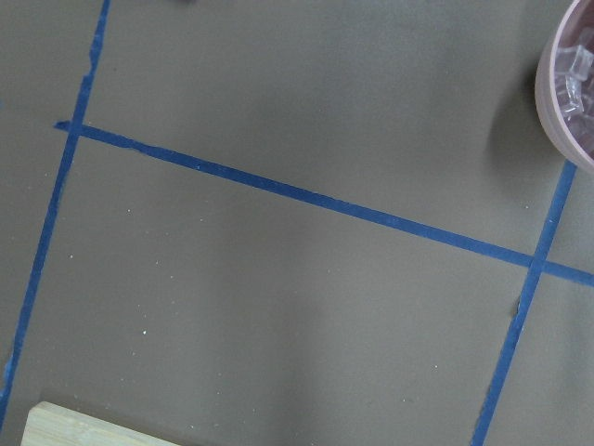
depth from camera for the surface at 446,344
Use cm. ~34.9cm
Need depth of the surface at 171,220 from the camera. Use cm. ~36.2cm
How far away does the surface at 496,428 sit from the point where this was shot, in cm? ~34.9cm
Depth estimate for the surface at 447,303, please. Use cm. ~34.7cm
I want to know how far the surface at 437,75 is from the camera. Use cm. ~34.1cm
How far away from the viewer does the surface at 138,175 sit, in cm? ~36.3cm
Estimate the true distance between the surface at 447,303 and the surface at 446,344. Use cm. ~3.4cm
